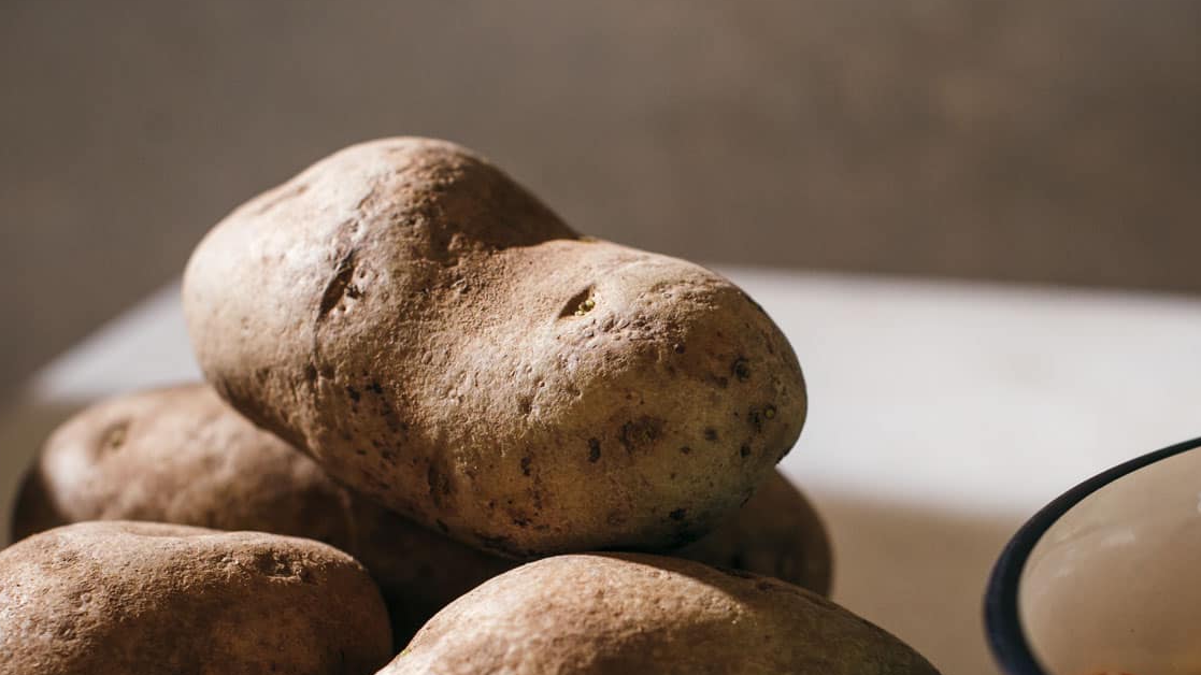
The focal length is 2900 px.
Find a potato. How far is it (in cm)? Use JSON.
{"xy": [301, 502], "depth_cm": 50.5}
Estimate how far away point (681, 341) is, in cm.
44.8
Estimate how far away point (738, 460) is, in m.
0.45
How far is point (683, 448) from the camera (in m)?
0.45
